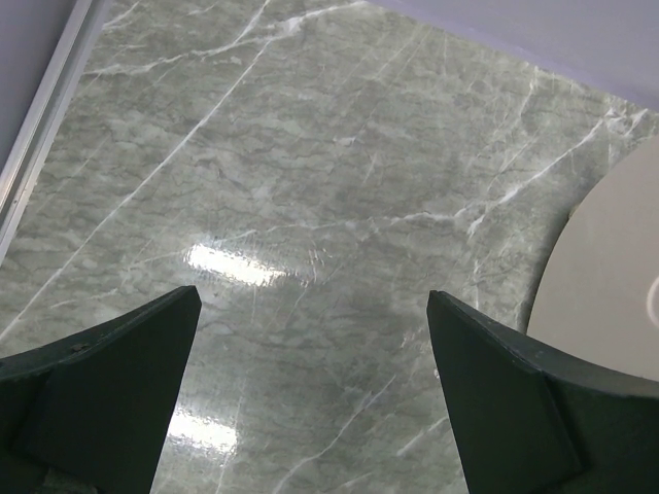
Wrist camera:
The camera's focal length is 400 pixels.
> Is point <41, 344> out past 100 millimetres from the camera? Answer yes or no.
Yes
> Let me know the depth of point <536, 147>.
336 millimetres
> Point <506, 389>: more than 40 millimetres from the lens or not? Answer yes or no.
Yes
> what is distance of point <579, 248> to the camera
303 millimetres
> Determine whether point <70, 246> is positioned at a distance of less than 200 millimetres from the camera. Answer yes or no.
No
